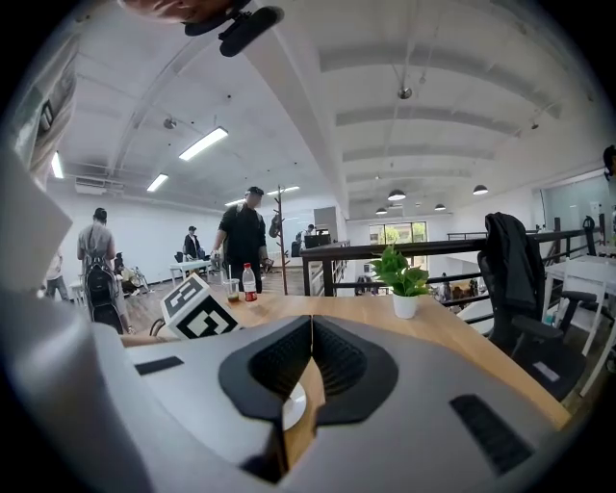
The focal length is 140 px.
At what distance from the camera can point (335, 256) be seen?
2.934ft

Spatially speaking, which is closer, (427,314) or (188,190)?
(427,314)

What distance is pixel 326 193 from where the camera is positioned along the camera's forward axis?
227.56 inches

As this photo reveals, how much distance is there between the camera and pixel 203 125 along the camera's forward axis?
2172 mm

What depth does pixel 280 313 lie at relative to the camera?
2.043 ft

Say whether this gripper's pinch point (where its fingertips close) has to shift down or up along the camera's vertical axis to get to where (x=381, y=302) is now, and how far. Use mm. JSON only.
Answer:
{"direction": "down", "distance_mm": 225}

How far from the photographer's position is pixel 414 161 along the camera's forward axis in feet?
13.176

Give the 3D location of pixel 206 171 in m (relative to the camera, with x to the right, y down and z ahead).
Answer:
(-3.538, -2.507, 4.039)

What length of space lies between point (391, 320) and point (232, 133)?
4.249m

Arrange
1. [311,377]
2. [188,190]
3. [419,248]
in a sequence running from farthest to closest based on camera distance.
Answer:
[188,190] → [419,248] → [311,377]

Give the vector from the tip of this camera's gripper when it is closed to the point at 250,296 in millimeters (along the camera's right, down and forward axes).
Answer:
(-287, 197, 562)

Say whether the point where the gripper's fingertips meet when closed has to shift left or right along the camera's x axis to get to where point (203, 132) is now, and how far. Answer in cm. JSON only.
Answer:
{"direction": "left", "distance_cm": 241.6}

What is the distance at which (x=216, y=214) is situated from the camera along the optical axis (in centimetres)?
595.3

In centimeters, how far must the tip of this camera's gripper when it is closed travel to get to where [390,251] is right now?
52.5

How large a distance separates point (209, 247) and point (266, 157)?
447.2cm

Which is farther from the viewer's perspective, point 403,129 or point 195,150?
point 403,129

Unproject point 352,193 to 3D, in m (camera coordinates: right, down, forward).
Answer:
(2.049, -2.535, 6.680)

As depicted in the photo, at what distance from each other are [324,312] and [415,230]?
25.680ft

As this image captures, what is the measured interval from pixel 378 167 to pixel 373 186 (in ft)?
4.746

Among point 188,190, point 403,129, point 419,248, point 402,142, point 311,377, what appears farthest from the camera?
point 188,190

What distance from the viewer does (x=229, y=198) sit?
639.1 centimetres

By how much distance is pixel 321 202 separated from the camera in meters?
5.828

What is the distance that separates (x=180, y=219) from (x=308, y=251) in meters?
6.310

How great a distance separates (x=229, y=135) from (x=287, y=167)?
231.1cm

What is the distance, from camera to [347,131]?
9.906ft

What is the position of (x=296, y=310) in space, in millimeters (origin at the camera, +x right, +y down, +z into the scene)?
(-63, 307, 651)
